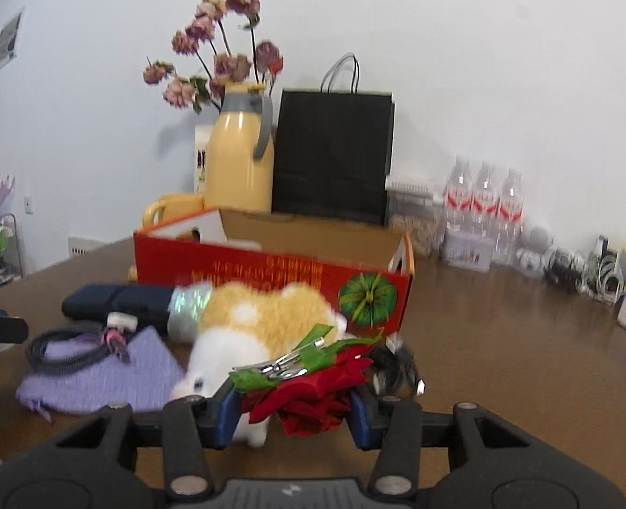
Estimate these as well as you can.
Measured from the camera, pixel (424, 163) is 30.5 inches away.
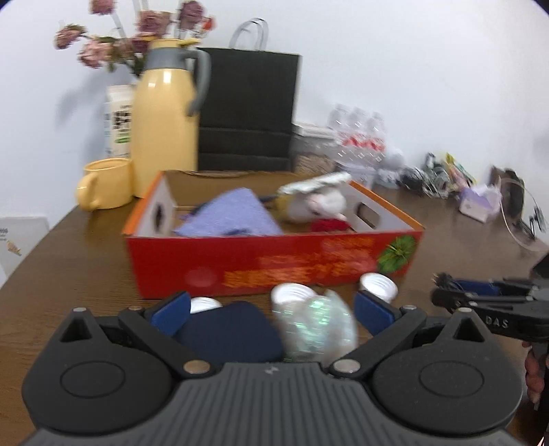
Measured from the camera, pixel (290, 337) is 6.5 inches away.
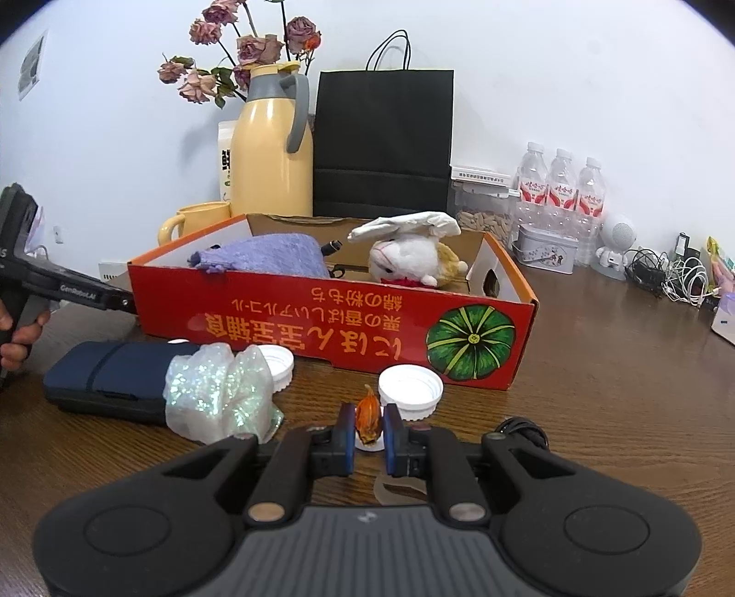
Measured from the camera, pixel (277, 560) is 1.7 inches away.
